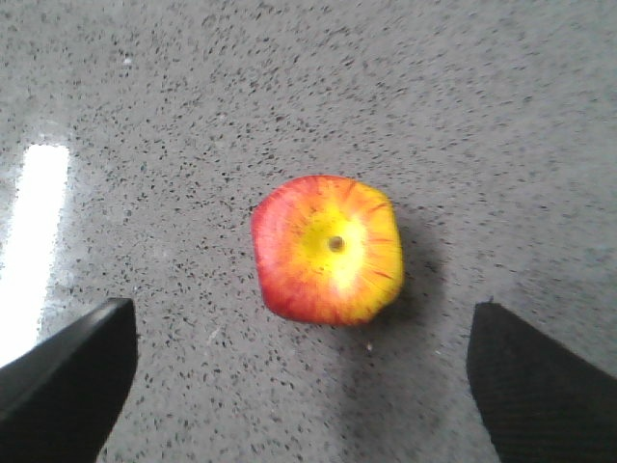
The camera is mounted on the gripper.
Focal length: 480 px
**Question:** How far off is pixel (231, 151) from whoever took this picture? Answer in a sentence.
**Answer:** It's 10.6 inches away.

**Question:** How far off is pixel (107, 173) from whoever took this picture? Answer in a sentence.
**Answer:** It's 10.4 inches away.

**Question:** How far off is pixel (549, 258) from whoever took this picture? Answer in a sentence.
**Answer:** It's 10.5 inches away.

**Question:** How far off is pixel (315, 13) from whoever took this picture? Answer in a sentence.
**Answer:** It's 11.5 inches away.

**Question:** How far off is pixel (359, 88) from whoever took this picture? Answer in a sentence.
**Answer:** It's 11.1 inches away.

